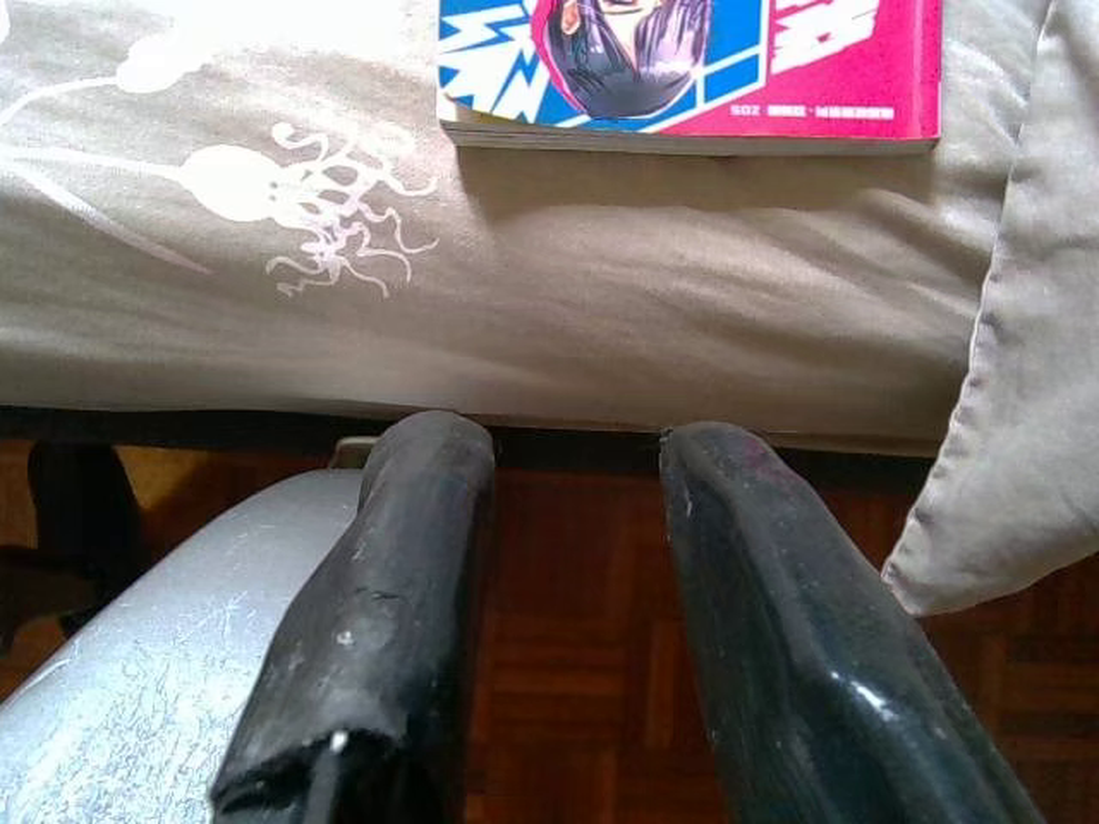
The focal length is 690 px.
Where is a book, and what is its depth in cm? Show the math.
Location: (624, 76)
Endpoints: (438, 77), (940, 77)
Size in the image = 940 − 438 = 502 px
Actual size ≈ 14.7 cm
Distance from the camera = focal length × actual size / size in the image = 690 × 14.7 / 502 = 20.2 cm
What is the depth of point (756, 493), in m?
0.071
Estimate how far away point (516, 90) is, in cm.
20.1
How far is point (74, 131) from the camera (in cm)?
20.4
